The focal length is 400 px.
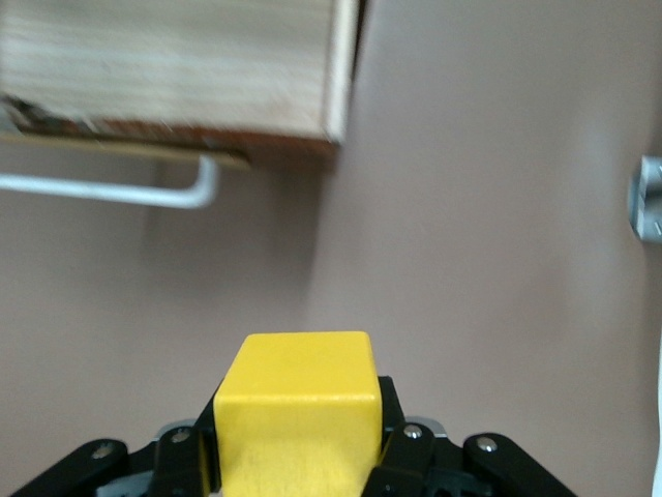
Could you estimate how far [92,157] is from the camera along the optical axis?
0.397m

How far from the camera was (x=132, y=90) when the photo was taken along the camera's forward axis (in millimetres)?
282

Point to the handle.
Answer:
(104, 188)

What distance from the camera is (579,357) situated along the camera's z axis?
403 millimetres

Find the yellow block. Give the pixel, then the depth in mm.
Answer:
(301, 405), 118 mm

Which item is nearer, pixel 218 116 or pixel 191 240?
pixel 218 116

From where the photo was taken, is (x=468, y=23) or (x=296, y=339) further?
(x=468, y=23)

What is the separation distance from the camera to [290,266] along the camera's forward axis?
39.8 centimetres

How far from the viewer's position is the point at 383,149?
0.405 m

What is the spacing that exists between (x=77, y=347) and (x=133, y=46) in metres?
0.284

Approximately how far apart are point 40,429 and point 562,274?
0.537m

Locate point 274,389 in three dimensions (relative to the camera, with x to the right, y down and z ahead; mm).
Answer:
(-18, 43, 123)

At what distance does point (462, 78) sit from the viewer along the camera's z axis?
1.346ft

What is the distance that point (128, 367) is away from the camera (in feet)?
1.276

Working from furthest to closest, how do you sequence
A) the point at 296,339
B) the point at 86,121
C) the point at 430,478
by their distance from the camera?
the point at 86,121, the point at 296,339, the point at 430,478

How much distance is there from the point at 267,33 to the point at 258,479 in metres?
0.279

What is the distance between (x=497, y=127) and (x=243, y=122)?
266mm

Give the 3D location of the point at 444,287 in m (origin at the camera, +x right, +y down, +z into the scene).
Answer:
(0.111, 0.037, 0.402)

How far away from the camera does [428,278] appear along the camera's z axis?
1.317 ft
